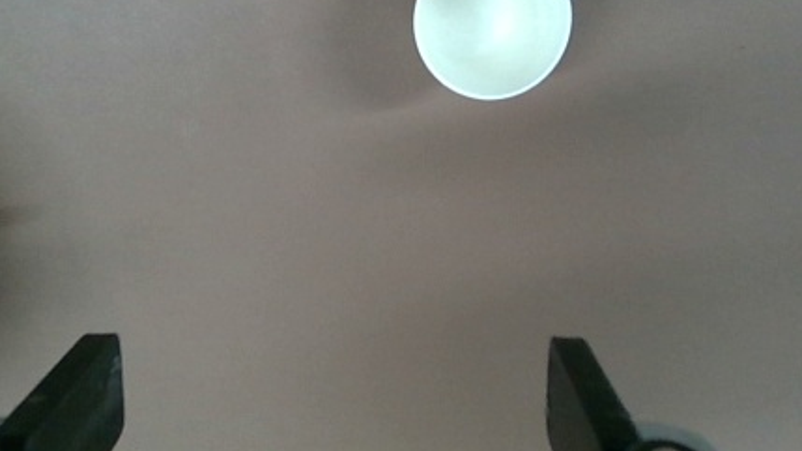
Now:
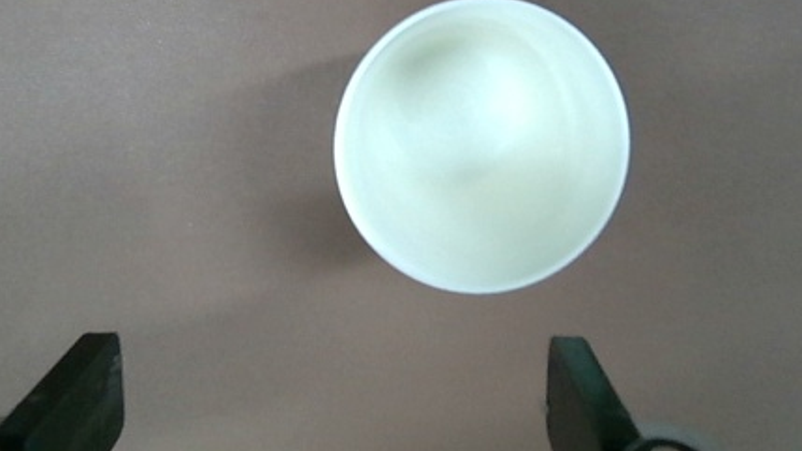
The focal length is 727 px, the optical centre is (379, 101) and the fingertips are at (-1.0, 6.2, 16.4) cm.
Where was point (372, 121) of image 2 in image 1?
[427, 15]
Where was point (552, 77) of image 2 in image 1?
out of view
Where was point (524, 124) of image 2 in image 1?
[513, 26]
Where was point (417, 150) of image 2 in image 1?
[446, 36]
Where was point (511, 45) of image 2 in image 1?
out of view
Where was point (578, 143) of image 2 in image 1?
[542, 34]
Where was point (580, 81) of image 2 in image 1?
out of view
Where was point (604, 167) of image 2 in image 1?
[554, 46]
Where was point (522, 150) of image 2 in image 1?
[509, 39]
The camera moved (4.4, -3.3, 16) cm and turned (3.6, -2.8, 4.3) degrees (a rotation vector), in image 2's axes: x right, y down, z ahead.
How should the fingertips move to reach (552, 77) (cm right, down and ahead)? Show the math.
Match in image 1: out of view, so can't triangulate
Depth ≈ 23.1 cm
Right of the camera = (x − centre x) × depth ÷ focal length = (552 − 379) × 23.1 ÷ 727 = 5.5 cm
Down from the camera = (y − centre y) × depth ÷ focal length = (77 − 101) × 23.1 ÷ 727 = -0.8 cm
Offset = (right, down, depth) − fingertips = (5.5, -0.8, 23.1) − (-1.0, 6.2, 16.4) = (6.5, -7.0, 6.7) cm
Between the fingers? no
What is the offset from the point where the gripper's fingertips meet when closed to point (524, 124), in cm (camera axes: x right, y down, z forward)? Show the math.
Match in image 1: (513, 26)
Lens distortion: small
Without the rotation = (513, 26) rotated by (-3.6, 2.8, -4.3) degrees = (545, 60)
Parallax in y = 60 − 124 = -64 px
Pixels from centre = 60 − 101 = -41 px
Depth = (focal length × move down − pixels from centre × move ahead) ÷ parallax = (727 × (-3.3) − (-41) × 16) ÷ (-64) = (-2399.1 − (-656)) ÷ (-64) = -1743.1 ÷ (-64) = 27.2 cm
Right of the camera = (x − centre x) × depth ÷ focal length = (524 − 379) × 27.2 ÷ 727 = 5.4 cm
Down from the camera = (y − centre y) × depth ÷ focal length = (124 − 101) × 27.2 ÷ 727 = 0.9 cm
Offset = (right, down, depth) − fingertips = (5.4, 0.9, 27.2) − (-1.0, 6.2, 16.4) = (6.4, -5.3, 10.8) cm
Between the fingers? no
